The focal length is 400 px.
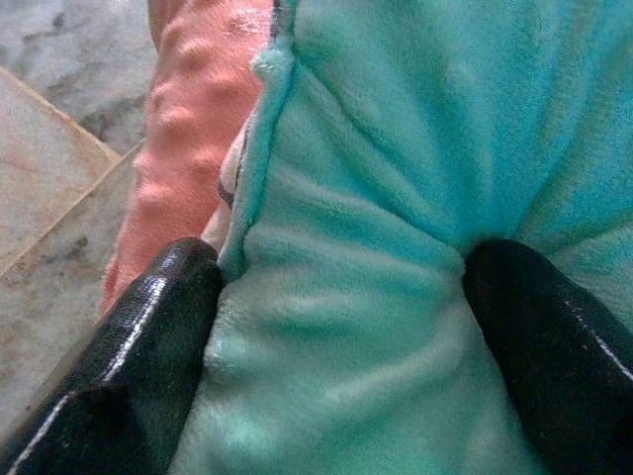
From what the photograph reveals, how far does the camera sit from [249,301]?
7.7cm

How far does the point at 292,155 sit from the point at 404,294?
3.4 centimetres

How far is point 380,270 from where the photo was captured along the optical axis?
7.8 centimetres

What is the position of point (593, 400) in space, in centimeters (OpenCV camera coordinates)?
(4.0, 2.4, 6.0)

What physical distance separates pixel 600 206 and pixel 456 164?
0.03 meters

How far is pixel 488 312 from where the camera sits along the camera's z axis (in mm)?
87

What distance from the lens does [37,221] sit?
17.64 inches

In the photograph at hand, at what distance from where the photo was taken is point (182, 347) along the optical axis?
0.07 m

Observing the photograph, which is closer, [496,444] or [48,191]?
[496,444]

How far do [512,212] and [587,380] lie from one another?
41 millimetres

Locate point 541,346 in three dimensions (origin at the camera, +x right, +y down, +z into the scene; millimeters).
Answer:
(38, 19, 70)

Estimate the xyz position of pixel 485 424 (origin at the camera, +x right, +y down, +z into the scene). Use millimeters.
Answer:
(30, 34, 74)

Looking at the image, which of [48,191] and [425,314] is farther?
[48,191]

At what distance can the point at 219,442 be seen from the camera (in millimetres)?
67

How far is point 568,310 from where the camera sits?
6.8cm

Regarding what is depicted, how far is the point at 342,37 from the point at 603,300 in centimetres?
7.7

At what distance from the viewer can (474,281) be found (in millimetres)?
92

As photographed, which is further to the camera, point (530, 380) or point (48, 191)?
point (48, 191)

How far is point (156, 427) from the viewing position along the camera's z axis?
0.209 feet

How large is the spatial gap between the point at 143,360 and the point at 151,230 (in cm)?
7.3

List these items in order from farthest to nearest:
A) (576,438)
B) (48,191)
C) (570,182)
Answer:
(48,191) > (570,182) > (576,438)

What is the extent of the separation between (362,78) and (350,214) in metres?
0.03

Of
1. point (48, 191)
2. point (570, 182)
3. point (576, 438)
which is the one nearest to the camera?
point (576, 438)
